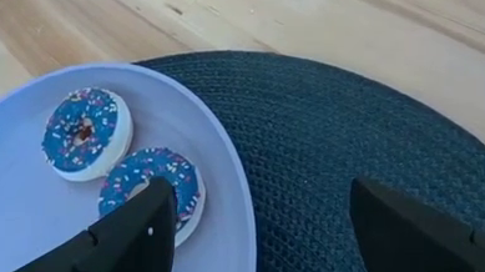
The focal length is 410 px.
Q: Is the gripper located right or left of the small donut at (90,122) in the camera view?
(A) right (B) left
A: A
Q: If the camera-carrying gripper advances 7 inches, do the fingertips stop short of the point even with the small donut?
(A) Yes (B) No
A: B
